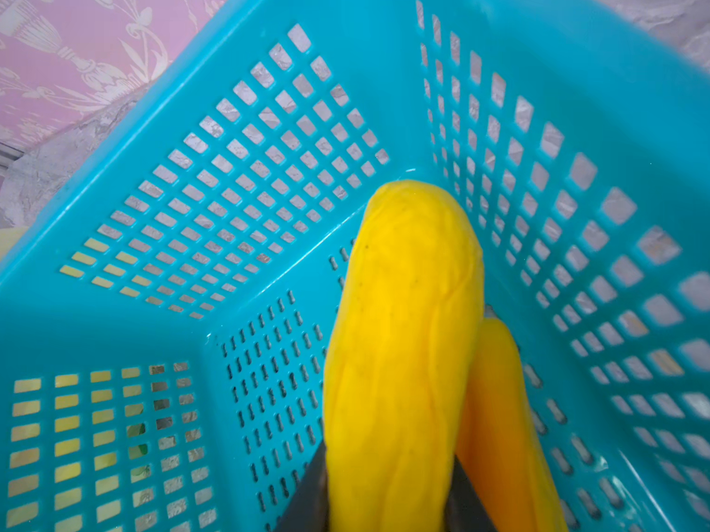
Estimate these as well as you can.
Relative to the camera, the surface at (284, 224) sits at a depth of 8 inches.
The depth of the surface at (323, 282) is 8 inches.
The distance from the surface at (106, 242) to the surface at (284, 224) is 3 inches.
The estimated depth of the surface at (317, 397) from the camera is 7 inches.
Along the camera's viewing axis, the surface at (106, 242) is 7 inches out.
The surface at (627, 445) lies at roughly 4 inches from the camera.
